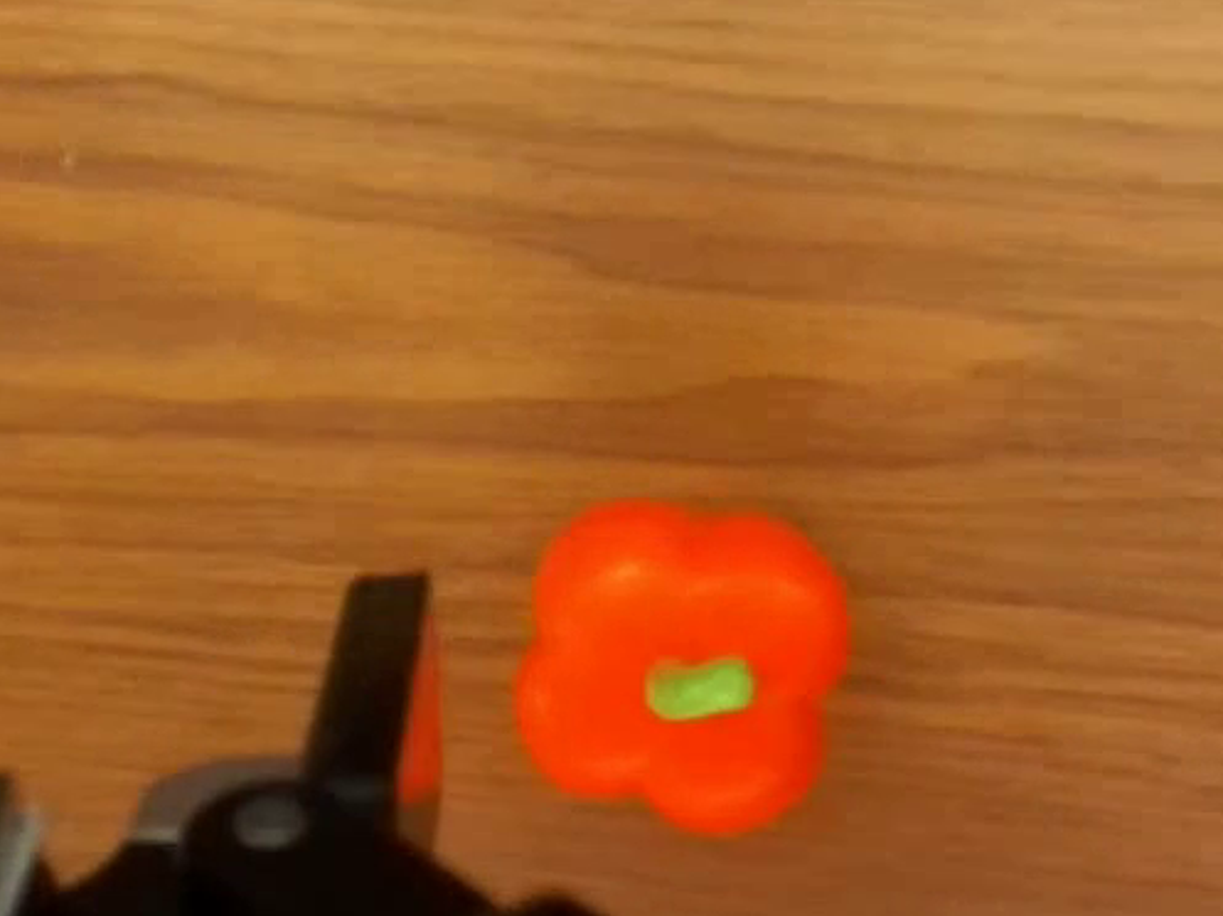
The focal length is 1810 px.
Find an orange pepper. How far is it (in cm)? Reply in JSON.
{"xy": [692, 606], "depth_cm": 26.8}
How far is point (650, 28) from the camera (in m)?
0.30
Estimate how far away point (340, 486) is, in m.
0.31
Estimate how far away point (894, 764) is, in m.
0.31
